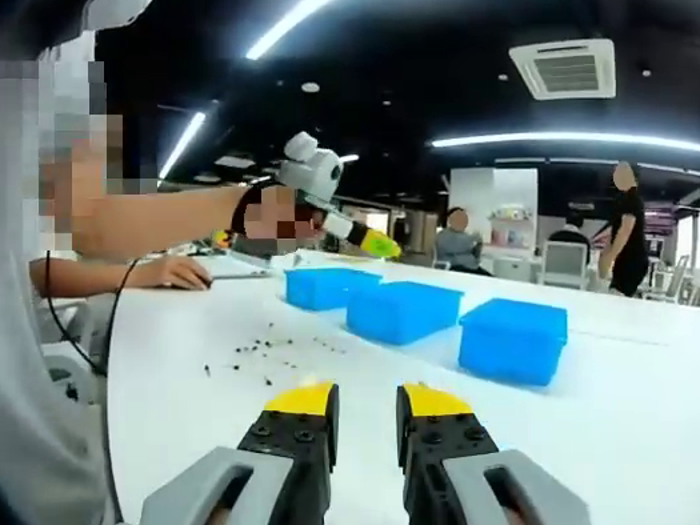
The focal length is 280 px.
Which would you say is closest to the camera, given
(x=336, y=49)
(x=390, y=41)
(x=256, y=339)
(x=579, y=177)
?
(x=256, y=339)

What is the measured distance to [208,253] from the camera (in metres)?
1.016

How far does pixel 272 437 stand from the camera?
0.071m

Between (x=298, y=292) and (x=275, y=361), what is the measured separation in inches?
9.20

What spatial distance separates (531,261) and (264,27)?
142.93 inches

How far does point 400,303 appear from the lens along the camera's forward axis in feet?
1.088

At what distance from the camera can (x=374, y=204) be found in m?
4.771

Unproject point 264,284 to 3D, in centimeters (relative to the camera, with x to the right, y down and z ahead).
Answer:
(-20.2, 5.3, 64.6)

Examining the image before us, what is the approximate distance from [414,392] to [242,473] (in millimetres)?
68

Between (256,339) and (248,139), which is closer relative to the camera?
(256,339)

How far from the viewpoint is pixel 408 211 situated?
4.689 meters

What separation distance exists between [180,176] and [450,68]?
16.918 ft

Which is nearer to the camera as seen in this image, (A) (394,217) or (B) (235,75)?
(B) (235,75)

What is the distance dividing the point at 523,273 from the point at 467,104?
2.076 metres

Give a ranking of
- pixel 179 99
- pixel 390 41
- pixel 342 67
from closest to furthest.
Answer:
pixel 390 41
pixel 342 67
pixel 179 99

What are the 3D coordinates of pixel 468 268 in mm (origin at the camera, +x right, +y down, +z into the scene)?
(1169, 65, 2611)

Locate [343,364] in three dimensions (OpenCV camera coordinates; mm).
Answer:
(-8, 106, 279)

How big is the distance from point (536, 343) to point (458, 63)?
2810mm

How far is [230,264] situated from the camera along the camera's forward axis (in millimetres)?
821

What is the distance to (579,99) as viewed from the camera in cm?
181.0

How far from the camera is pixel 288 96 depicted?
10.334 ft

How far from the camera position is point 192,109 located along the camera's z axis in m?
3.333

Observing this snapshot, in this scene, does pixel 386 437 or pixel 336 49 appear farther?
pixel 336 49
